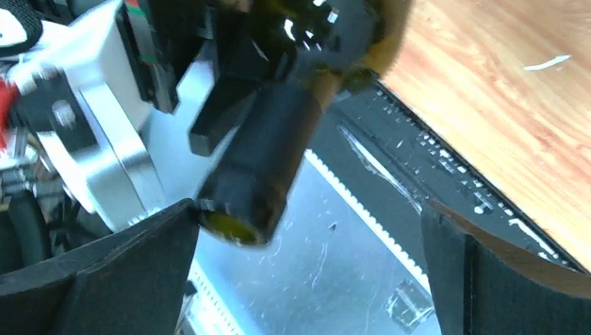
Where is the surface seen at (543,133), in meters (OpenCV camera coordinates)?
(0.216, -0.029, 0.335)

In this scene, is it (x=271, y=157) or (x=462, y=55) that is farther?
(x=462, y=55)

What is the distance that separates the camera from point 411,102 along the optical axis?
1.362 ft

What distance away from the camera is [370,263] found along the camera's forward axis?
48.1 centimetres

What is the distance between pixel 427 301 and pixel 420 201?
11.2 centimetres

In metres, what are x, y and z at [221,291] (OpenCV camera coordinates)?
(-0.123, 0.207, 0.697)

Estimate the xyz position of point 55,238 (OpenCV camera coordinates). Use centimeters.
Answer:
(-170.1, 50.0, 301.0)

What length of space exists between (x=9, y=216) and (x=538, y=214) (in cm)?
330.5

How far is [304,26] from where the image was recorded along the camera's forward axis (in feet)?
0.547

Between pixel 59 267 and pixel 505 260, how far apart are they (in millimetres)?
94

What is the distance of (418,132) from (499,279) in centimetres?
35.2

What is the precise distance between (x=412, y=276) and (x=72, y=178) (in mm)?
392

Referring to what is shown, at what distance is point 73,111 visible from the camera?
0.431ft

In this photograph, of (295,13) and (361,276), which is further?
(361,276)

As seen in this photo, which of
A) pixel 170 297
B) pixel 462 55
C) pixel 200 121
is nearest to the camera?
pixel 170 297

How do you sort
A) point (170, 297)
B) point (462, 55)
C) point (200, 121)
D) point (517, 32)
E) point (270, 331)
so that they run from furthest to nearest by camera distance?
point (270, 331)
point (462, 55)
point (517, 32)
point (200, 121)
point (170, 297)

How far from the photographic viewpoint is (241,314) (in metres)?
0.668

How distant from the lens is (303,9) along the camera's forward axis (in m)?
0.167

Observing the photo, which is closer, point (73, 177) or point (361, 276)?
point (73, 177)

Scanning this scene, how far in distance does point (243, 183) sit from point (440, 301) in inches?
2.79

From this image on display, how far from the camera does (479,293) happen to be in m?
0.091

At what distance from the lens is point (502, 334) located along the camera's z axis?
0.079m

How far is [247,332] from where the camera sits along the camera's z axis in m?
0.665
